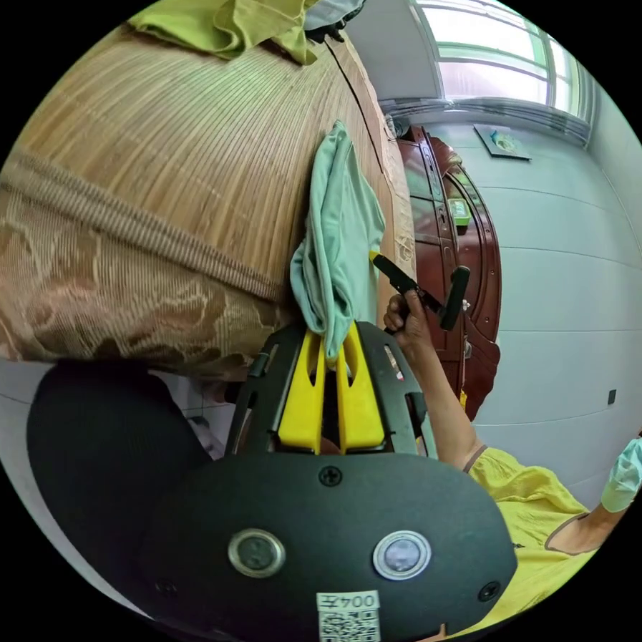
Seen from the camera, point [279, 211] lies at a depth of 0.273 m.
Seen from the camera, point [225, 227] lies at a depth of 0.194 m.
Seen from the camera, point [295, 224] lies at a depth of 0.312 m.
